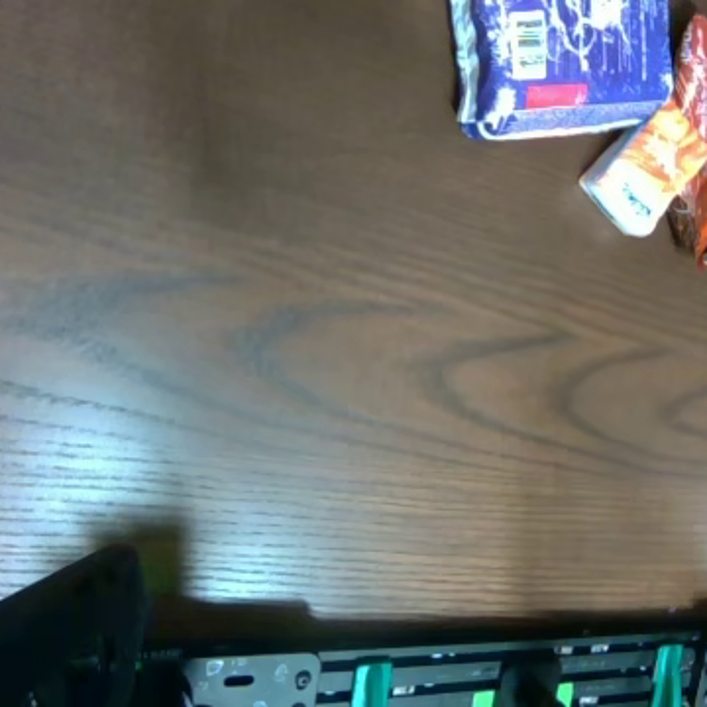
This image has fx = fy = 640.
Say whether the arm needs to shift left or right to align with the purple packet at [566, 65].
right
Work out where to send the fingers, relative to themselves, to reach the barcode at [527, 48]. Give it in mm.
44 millimeters right, 70 millimeters up and 305 millimeters forward
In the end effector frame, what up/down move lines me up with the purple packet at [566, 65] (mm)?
61 millimeters up
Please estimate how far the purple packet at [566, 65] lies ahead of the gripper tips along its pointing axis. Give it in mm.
roughly 312 millimeters
